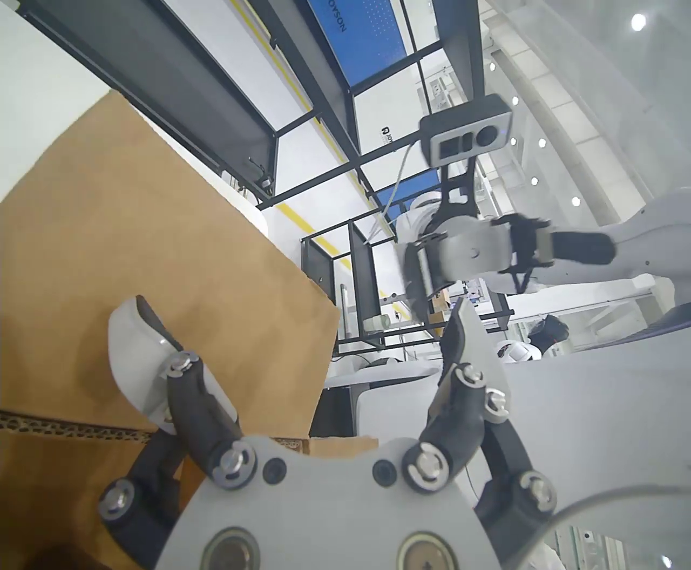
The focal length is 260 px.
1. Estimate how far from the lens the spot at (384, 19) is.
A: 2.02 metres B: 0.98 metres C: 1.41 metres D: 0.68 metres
A
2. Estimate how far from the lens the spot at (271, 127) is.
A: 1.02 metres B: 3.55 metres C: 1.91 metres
A
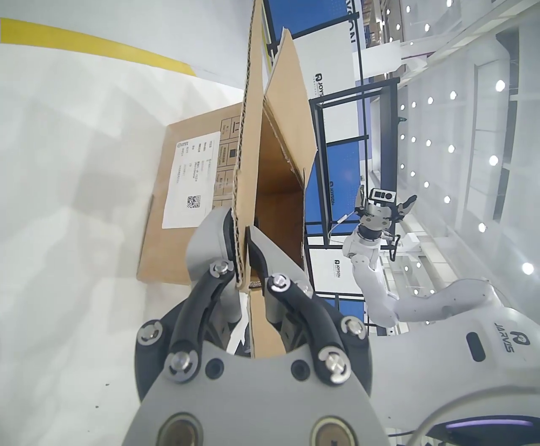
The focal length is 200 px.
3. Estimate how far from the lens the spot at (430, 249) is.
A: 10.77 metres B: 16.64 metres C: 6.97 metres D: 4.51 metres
D
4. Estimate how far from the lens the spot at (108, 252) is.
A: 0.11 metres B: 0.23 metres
B
